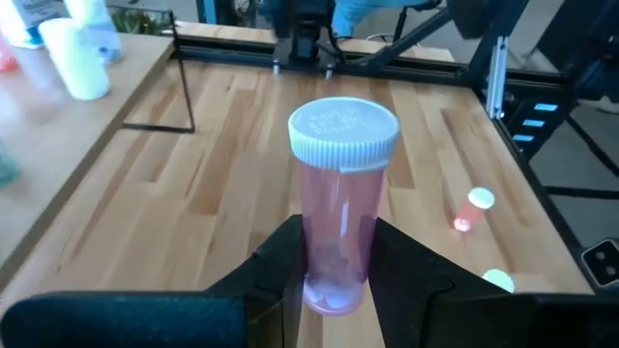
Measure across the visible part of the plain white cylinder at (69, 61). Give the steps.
Actual size ≈ 3.4 cm
Edge pixels: (56, 69), (92, 49)
Apparent size = √((92 - 56)² + (69 - 49)²) = 41 px
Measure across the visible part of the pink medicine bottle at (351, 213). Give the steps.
Actual size ≈ 6.6 cm
Edge pixels: (341, 96), (359, 304)
Apparent size = √((359 - 341)² + (304 - 96)²) = 209 px
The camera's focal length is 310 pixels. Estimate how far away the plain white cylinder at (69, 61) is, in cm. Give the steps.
Depth = focal length · actual size / apparent size = 310 · 3.4 / 41 = 25.7 cm
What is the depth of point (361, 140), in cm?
7.0
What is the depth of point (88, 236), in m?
0.352
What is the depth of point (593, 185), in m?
1.753
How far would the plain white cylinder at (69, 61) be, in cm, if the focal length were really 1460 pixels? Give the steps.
Depth = focal length · actual size / apparent size = 1460 · 3.4 / 41 = 121.1 cm
